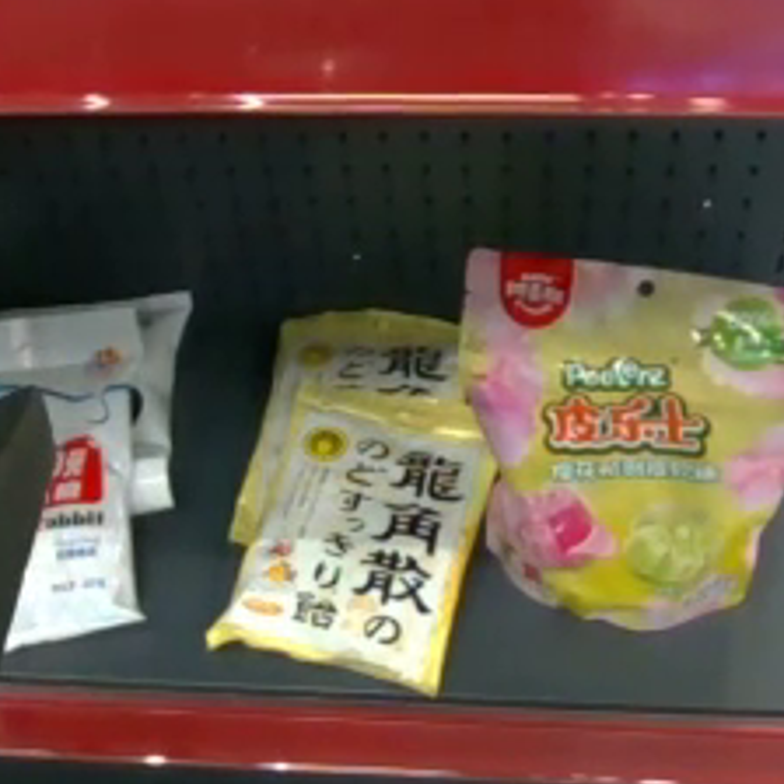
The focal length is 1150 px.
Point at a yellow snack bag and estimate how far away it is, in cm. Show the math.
Location: (351, 572)
Endpoints: (270, 507), (466, 558)
Size in the image = sqrt((466 - 270)**2 + (558 - 507)**2) = 203 px
Actual size ~ 11.7 cm
Depth = focal length * actual size / size in the image = 1150 * 11.7 / 203 = 66.3 cm
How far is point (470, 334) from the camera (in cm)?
56.1
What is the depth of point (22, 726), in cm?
64.2
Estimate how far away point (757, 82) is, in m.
0.289
